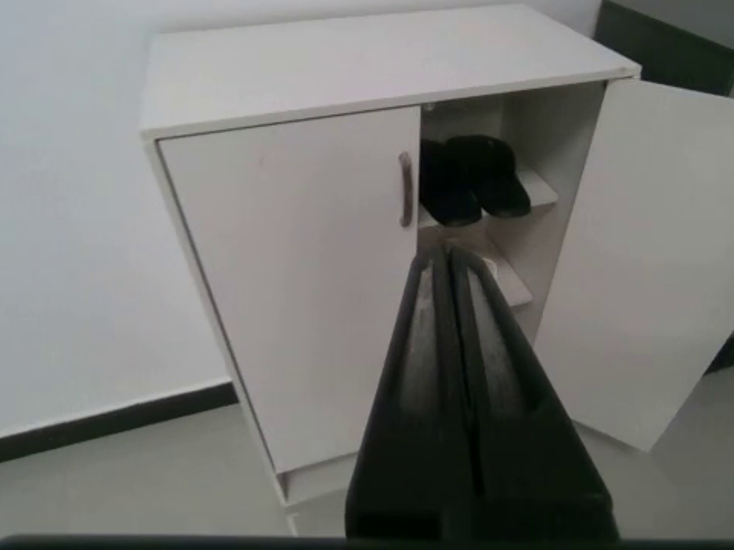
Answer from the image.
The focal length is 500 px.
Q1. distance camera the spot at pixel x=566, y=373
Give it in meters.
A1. About 0.838 meters from the camera.

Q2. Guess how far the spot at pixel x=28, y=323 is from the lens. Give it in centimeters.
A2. About 87.0 centimeters from the camera.

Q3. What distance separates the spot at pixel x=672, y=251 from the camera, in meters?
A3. Estimated at 0.613 meters.

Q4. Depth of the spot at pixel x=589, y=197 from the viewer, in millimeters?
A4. The camera is 627 millimeters from the spot at pixel x=589, y=197.

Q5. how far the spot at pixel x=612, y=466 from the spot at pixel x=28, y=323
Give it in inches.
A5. My estimate is 45.8 inches.

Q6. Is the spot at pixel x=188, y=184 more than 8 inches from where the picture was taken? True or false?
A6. True

